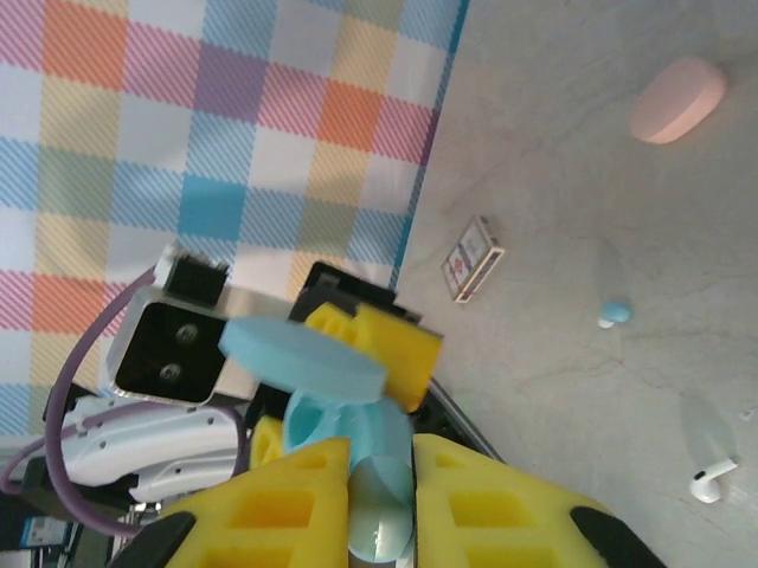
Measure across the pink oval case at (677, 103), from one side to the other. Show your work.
Real size ≈ 4.3 cm
Opposite edges: (655, 78), (696, 124)
Apparent size = sqrt((696 - 655)^2 + (124 - 78)^2) = 62 px
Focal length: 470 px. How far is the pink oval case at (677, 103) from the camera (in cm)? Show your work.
Distance from the camera = focal length * real size / apparent size = 470 * 4.3 / 62 = 32.6 cm
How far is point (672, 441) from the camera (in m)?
0.31
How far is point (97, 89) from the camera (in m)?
0.59
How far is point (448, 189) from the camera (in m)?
0.63
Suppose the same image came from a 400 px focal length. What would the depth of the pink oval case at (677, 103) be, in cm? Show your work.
Distance from the camera = focal length * real size / apparent size = 400 * 4.3 / 62 = 27.7 cm
